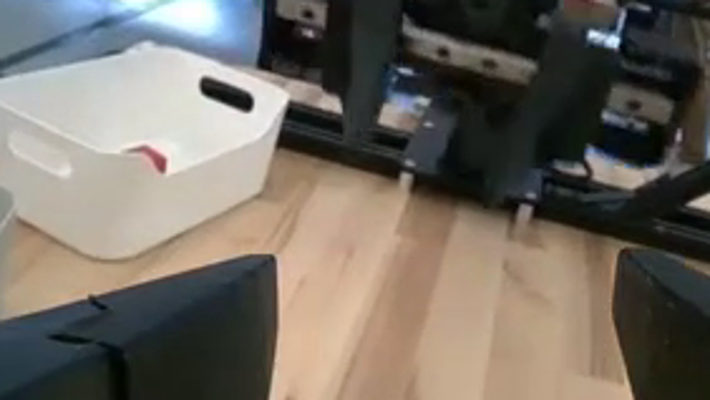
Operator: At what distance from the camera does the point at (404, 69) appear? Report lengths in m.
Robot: 0.352 m from the camera.
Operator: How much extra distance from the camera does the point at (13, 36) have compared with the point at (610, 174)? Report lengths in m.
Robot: The point at (13, 36) is farther by 2.284 m.
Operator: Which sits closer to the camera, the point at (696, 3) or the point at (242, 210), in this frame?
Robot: Going with the point at (242, 210).
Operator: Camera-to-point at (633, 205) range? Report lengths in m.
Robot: 0.712 m.
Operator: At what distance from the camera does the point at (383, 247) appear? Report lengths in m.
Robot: Roughly 0.621 m.
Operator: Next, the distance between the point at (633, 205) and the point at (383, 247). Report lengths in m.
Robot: About 0.241 m apart.
